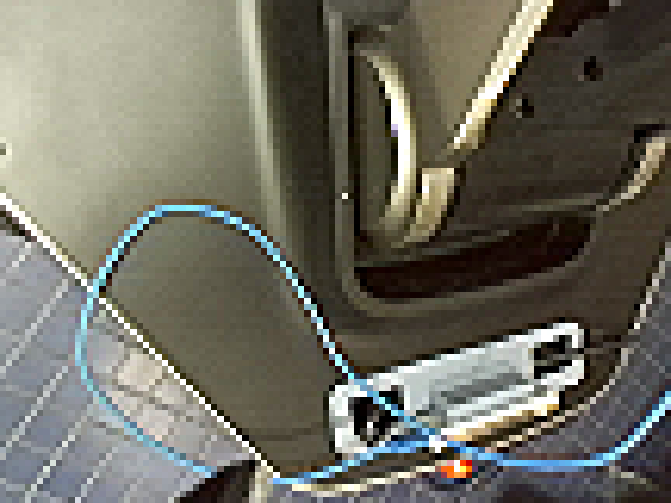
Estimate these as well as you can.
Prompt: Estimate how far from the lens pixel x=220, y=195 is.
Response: about 0.326 meters

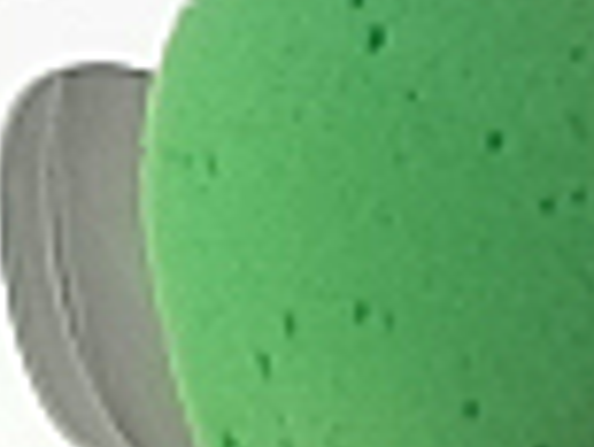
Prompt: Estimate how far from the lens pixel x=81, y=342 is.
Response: about 0.481 meters

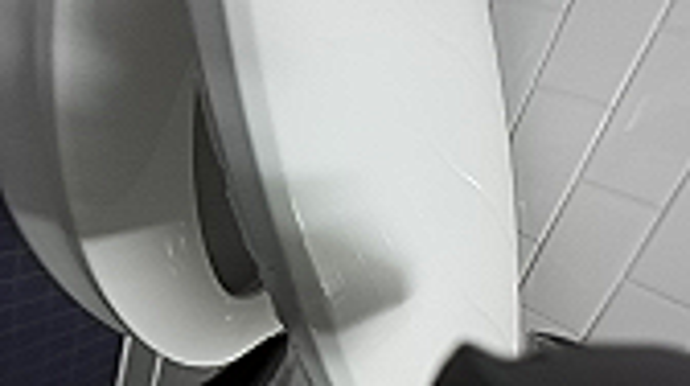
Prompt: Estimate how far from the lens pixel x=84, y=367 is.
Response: about 0.777 meters

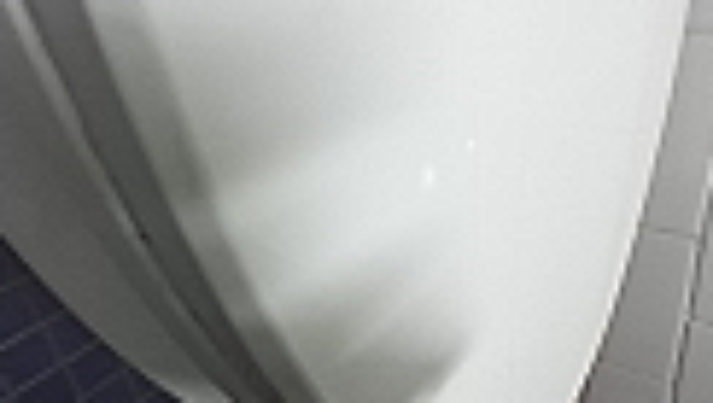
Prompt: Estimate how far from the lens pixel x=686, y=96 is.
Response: about 0.399 meters

